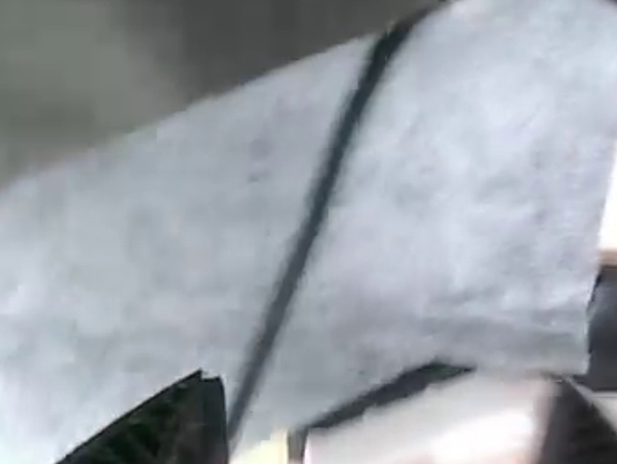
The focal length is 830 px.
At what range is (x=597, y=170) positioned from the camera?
0.150 metres

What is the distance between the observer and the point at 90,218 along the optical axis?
151 millimetres

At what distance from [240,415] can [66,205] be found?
0.067 m

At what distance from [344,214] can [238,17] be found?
0.042 metres

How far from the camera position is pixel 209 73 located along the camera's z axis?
13.5cm

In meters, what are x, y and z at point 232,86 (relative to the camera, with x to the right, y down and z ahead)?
(-0.012, -0.024, 0.138)

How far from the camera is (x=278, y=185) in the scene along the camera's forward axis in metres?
0.148

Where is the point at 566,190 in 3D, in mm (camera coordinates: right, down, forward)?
(47, -7, 153)

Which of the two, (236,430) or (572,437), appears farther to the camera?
(236,430)

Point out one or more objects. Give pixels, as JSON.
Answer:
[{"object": "thin black cable", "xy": [318, 221]}]

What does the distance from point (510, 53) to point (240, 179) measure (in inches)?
1.95

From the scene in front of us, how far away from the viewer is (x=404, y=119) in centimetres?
14.1

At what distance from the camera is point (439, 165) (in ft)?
0.483

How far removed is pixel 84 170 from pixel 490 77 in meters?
0.070

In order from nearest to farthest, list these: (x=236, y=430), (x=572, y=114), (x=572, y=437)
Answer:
(x=572, y=437)
(x=572, y=114)
(x=236, y=430)

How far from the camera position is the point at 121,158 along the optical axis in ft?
0.472

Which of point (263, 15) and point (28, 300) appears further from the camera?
point (28, 300)

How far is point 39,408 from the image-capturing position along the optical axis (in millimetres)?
182
